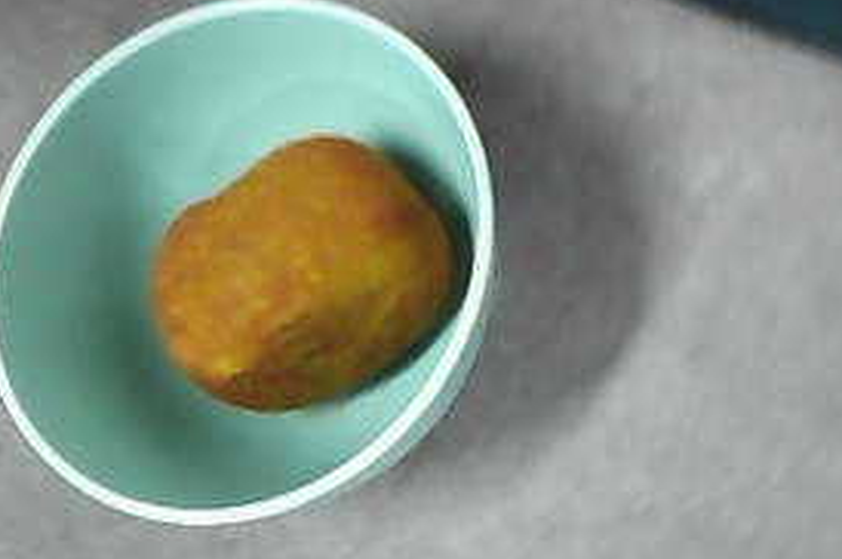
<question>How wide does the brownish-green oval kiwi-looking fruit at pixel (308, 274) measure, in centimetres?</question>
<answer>Maybe 6.7 cm.</answer>
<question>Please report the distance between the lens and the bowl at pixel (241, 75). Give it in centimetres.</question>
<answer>Around 33.3 cm.</answer>
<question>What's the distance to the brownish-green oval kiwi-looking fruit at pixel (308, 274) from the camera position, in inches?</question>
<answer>Approximately 11.8 in.</answer>
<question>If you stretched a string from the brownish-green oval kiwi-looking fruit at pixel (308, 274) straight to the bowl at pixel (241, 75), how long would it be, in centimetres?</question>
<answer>I'd say 6.1 cm.</answer>
